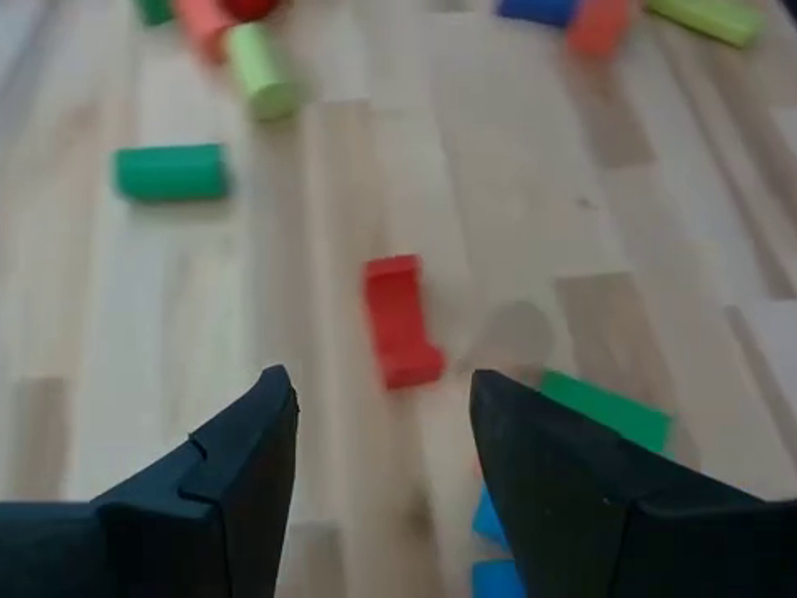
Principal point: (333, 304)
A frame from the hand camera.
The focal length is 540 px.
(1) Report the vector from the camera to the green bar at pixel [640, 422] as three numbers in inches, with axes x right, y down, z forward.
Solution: (5.7, 2.2, 10.0)
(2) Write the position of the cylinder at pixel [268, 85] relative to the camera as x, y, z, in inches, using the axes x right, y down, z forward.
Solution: (-1.6, -5.3, 12.9)
